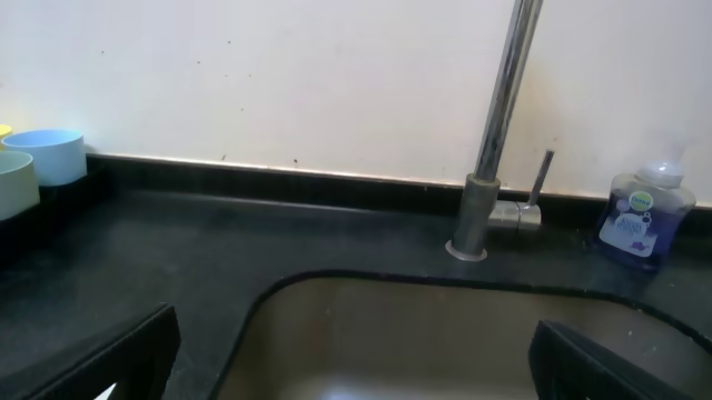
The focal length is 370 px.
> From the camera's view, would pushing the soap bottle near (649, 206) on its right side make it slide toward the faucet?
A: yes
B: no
A
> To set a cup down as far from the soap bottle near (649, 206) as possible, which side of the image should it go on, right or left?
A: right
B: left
B
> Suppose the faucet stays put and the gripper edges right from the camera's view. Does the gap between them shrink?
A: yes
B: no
A
